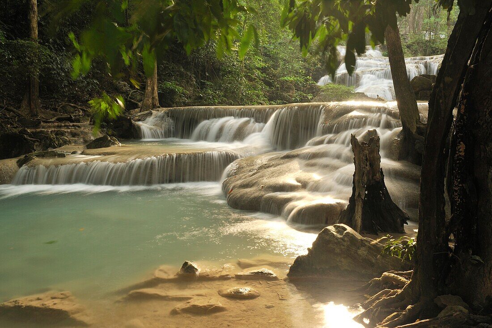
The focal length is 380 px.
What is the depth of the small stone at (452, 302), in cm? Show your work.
Edge pixels: (434, 302), (467, 305)
Physical size ≈ 21.7 cm
Apparent size = √((467 − 434)² + (305 − 302)²) = 33 px
Distance from the camera = focal length × physical size ÷ apparent size = 380 × 21.7 ÷ 33 = 249.9 cm
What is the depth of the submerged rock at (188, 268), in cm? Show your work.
Edge pixels: (179, 269), (199, 269)
Physical size ≈ 21.4 cm
Apparent size = 199 − 179 = 20 px
Distance from the camera = focal length × physical size ÷ apparent size = 380 × 21.4 ÷ 20 = 406.6 cm
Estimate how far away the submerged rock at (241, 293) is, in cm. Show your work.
Edge pixels: (218, 293), (259, 293)
Physical size ≈ 37.9 cm
Apparent size = 259 − 218 = 41 px
Distance from the camera = focal length × physical size ÷ apparent size = 380 × 37.9 ÷ 41 = 351.3 cm
